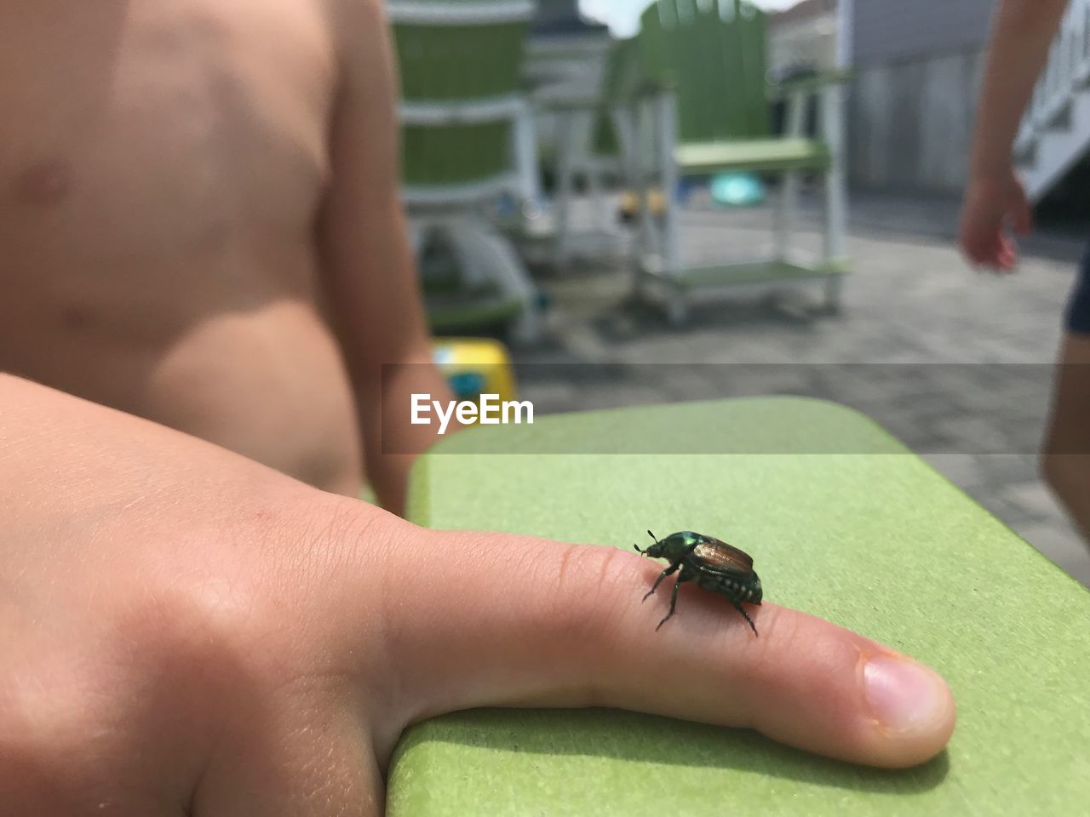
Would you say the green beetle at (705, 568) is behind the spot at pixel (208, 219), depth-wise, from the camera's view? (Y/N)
N

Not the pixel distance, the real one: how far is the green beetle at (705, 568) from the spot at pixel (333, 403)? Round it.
6 centimetres

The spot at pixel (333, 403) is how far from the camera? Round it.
14 centimetres

